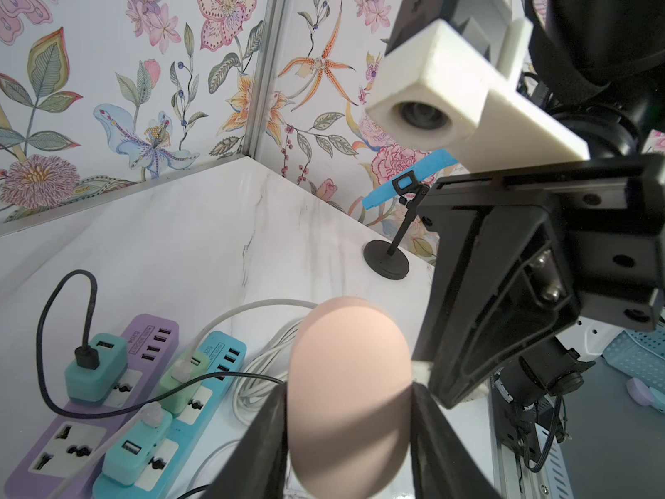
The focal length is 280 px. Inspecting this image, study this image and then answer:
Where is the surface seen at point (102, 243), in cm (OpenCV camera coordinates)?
(-33.0, -0.9, 43.1)

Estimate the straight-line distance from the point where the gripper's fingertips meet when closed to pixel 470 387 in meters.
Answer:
0.057

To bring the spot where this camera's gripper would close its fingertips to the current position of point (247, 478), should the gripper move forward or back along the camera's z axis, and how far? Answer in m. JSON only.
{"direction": "back", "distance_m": 0.034}

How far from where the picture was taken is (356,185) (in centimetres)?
77.1

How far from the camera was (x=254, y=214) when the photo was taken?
60.6 centimetres

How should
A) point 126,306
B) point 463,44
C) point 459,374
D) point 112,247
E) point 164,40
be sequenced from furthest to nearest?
point 164,40, point 112,247, point 126,306, point 459,374, point 463,44

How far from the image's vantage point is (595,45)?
11.7 centimetres

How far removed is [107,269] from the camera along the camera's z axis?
404 mm

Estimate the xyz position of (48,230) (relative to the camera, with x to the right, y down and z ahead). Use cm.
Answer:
(-39.3, -2.5, 41.8)

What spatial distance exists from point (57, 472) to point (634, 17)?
1.423ft

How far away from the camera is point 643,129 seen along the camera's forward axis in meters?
0.131

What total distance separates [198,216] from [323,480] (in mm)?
539

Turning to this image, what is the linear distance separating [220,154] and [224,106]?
0.120 m

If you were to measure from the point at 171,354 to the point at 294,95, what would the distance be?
2.093ft

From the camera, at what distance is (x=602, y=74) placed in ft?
0.401

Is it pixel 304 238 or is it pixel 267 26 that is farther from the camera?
pixel 267 26

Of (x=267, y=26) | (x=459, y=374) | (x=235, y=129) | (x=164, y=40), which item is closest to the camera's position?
(x=459, y=374)

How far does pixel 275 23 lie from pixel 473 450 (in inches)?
34.58

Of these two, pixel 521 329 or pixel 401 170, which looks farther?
pixel 401 170

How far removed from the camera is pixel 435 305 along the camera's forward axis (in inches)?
4.97

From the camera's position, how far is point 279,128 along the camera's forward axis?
31.19 inches

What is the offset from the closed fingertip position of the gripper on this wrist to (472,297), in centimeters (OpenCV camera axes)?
(5.2, -2.9, 1.8)

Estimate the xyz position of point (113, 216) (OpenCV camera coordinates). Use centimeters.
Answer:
(-34.8, -5.0, 47.5)

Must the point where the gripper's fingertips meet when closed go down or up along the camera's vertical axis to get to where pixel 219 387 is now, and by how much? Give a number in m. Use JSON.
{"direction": "down", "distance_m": 0.089}

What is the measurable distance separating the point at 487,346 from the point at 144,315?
14.21 inches

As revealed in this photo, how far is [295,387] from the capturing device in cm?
8.0

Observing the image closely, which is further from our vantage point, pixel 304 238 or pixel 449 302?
pixel 304 238
